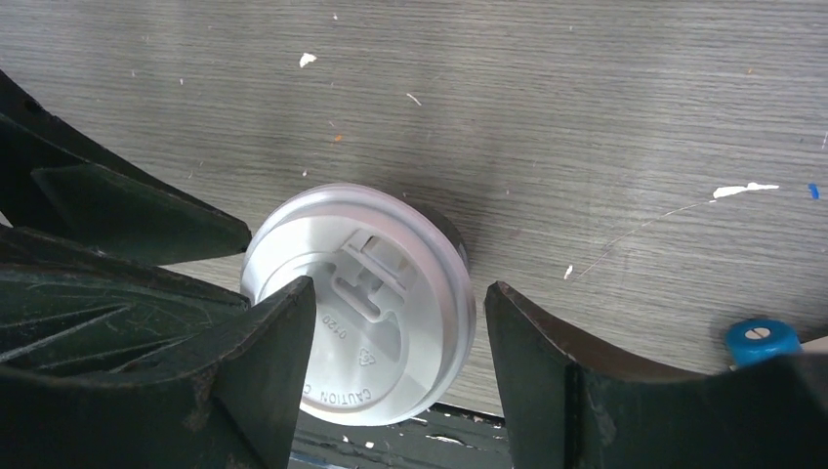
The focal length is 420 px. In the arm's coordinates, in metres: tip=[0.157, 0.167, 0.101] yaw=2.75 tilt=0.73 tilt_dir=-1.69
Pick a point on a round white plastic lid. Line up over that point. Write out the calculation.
Round white plastic lid: pixel (346, 234)
Going straight down, the gripper lands at: (400, 291)
Offset right in the image: about -0.015 m
Offset up in the image: about 0.022 m
Image right, in the arm's axes = (cos(yaw), sin(yaw)) = (cos(2.75), sin(2.75)) = (-0.924, 0.382)
Image up, in the arm's axes = (-sin(yaw), cos(yaw)) = (-0.382, -0.924)
Move = offset right * image right + offset up * image up = -0.015 * (-0.924, 0.382) + 0.022 * (-0.382, -0.924) = (0.005, -0.026) m
Goal = tip + move = (0.157, 0.167) + (0.005, -0.026) = (0.162, 0.141) m
Distance to move = sqrt(0.005^2 + (-0.026)^2) = 0.026 m
Lined up to begin with (within 0.02 m)? 0.026 >= 0.02, so no
